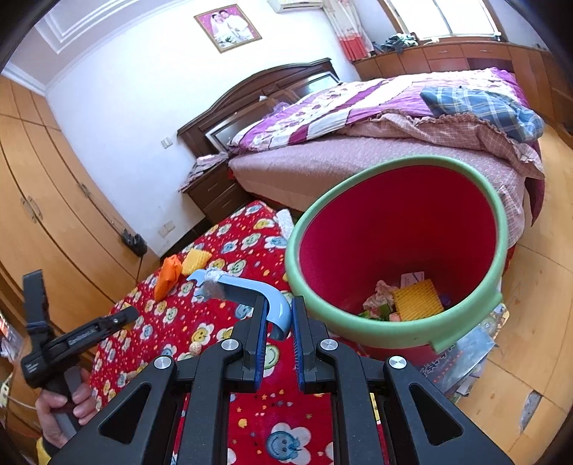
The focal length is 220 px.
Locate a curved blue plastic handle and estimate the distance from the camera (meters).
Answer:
(244, 288), 0.122 meters

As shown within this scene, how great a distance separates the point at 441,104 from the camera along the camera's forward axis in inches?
14.40

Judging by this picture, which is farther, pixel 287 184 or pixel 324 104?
pixel 324 104

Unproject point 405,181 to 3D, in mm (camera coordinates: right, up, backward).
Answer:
(173, 89, -266)

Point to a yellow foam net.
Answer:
[417,299]

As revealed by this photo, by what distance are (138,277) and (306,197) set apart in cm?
120.6

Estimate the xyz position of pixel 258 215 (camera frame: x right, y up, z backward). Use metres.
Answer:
(-0.044, 0.054, -0.413)

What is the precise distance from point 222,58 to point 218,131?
0.880 metres

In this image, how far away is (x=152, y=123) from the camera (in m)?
1.554

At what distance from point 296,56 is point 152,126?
1.822m

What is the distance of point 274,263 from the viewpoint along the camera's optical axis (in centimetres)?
27.4

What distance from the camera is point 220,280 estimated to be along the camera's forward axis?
0.412 ft

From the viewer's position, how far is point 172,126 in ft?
5.449

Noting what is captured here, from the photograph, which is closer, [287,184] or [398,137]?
[398,137]

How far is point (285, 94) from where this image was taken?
76.91 inches

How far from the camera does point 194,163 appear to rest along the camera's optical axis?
1.879 meters

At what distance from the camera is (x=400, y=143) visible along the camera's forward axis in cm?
55.3

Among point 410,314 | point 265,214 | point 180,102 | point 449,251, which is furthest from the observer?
point 180,102

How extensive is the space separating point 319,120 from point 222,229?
2.668 ft
